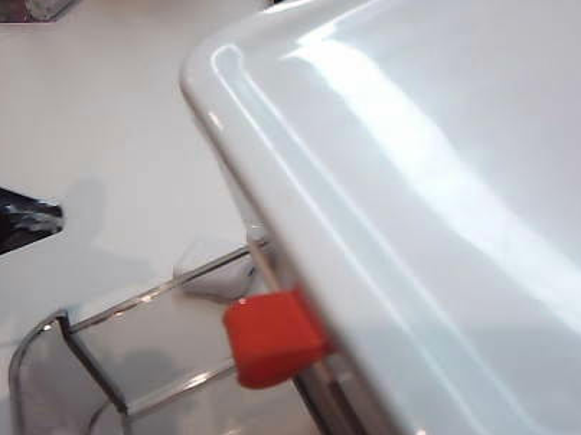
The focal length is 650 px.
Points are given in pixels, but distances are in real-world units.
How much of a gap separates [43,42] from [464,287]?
0.822m

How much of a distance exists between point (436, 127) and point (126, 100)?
1.925 feet

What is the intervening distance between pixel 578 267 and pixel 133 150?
540 millimetres

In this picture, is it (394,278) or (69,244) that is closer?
(394,278)

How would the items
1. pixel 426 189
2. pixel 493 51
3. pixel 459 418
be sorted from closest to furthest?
pixel 459 418
pixel 426 189
pixel 493 51

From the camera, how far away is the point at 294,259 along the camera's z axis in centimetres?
9.6

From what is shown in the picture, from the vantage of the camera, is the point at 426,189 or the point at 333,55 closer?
the point at 426,189

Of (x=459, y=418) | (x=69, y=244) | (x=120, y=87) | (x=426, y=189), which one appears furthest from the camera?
(x=120, y=87)

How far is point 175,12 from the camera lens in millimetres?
778

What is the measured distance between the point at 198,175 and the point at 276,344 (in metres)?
0.433

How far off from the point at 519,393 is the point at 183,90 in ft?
0.307

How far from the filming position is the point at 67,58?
76.2 cm

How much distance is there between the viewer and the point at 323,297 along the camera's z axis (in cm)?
8.8

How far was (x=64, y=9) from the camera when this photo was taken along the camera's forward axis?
86.6 centimetres

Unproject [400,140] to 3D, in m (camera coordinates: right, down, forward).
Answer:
(0.018, -0.013, 0.109)

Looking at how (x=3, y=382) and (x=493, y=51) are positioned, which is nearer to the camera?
(x=493, y=51)

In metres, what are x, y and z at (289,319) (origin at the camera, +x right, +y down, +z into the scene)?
(0.000, 0.018, 0.117)

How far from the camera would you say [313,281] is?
0.299 feet

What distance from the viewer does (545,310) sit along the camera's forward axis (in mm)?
78

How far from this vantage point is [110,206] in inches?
21.06

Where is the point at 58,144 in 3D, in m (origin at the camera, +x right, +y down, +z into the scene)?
(-0.219, -0.068, 0.626)

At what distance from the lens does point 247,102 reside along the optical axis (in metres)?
0.126
